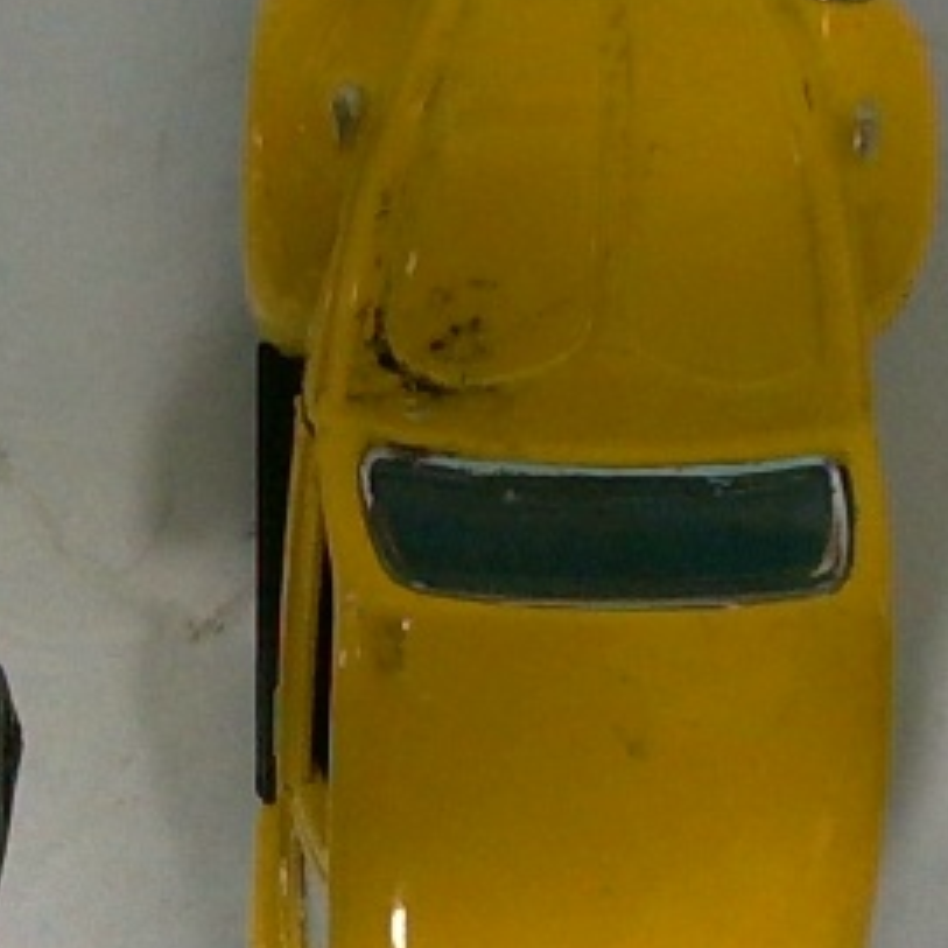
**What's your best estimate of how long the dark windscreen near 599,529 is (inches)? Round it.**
1 in.

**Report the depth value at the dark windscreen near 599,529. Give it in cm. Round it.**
8 cm.

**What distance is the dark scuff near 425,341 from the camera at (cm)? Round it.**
8 cm.

